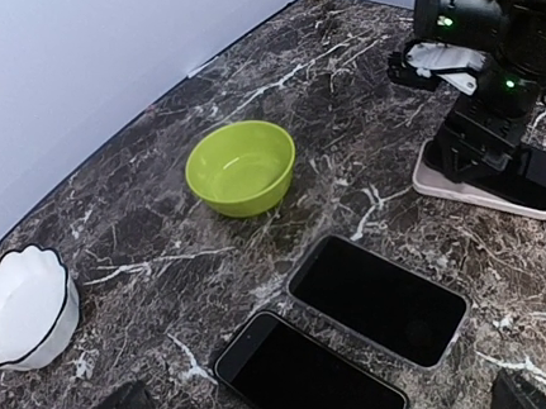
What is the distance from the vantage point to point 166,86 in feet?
2.171

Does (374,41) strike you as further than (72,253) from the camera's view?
Yes

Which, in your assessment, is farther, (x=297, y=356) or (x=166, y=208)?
(x=166, y=208)

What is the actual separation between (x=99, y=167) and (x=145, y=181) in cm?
9.0

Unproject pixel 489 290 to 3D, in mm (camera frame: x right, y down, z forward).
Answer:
(186, 77, 340)

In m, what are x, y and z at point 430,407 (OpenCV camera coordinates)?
(0.116, 0.157, 0.293)

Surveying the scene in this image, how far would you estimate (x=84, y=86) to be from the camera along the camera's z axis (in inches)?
21.66

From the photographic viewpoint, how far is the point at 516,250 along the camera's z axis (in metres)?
0.356

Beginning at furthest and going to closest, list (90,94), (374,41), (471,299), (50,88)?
1. (374,41)
2. (90,94)
3. (50,88)
4. (471,299)

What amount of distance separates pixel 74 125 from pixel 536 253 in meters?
0.585

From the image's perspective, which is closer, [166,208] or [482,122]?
[482,122]

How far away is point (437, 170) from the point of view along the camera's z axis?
1.393 feet

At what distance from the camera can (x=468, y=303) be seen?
33.7 cm

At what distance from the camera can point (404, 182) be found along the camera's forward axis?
17.13 inches

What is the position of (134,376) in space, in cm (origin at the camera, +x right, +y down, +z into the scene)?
(-12.6, 15.5, 35.9)

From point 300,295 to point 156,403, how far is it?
15.9 cm

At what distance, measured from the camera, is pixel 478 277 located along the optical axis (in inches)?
13.78

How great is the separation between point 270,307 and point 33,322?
0.843 ft

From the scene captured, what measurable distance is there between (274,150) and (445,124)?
0.601 ft

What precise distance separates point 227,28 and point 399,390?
2.048 feet

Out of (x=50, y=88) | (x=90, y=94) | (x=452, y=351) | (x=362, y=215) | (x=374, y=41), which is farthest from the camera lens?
(x=374, y=41)

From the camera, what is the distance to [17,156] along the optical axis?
0.510 m

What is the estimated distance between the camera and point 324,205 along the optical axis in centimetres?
43.9
